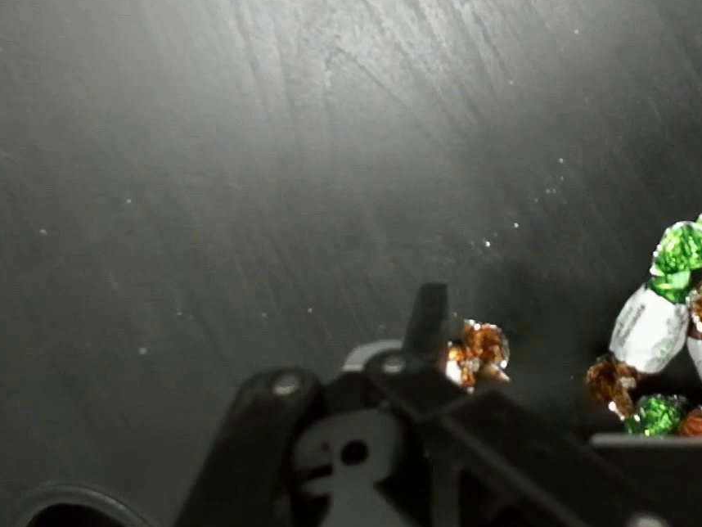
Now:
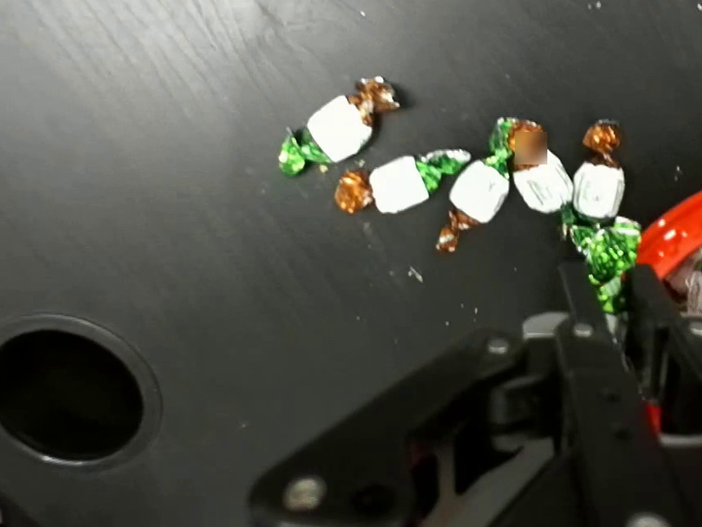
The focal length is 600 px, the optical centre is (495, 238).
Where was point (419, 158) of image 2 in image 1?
hidden
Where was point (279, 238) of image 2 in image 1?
hidden
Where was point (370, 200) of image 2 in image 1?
hidden
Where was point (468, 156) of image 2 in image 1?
hidden
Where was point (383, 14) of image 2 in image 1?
[518, 254]
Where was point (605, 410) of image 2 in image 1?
on the gripper
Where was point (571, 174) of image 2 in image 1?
out of view
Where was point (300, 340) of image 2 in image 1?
out of view
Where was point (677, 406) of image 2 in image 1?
on the gripper
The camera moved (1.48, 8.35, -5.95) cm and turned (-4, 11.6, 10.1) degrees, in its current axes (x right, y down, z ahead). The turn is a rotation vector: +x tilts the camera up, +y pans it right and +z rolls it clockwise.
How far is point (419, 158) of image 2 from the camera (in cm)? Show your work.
Match in image 1: hidden, so can't triangulate
Estimated depth ~ 25.5 cm
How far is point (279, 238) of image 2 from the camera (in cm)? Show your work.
Match in image 1: hidden, so can't triangulate
Estimated depth ~ 26.7 cm
